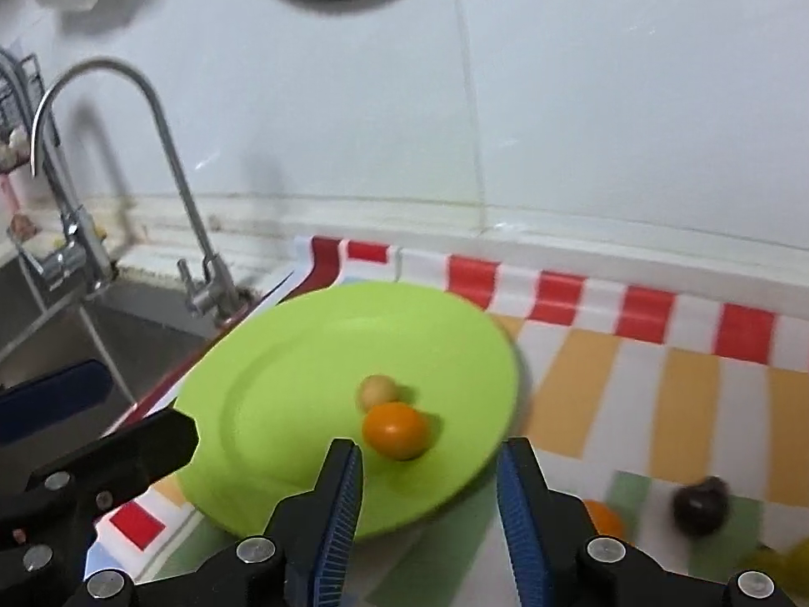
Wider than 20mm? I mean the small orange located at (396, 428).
yes
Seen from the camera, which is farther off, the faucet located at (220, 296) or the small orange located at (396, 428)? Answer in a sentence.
Of the faucet located at (220, 296) and the small orange located at (396, 428), the one farther from the camera is the faucet.
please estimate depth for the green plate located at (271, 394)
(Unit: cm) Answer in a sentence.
The green plate located at (271, 394) is at a depth of 32.8cm.
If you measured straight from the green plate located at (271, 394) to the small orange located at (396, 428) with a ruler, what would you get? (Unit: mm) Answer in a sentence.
As the crow flies, the green plate located at (271, 394) to the small orange located at (396, 428) is 113mm.
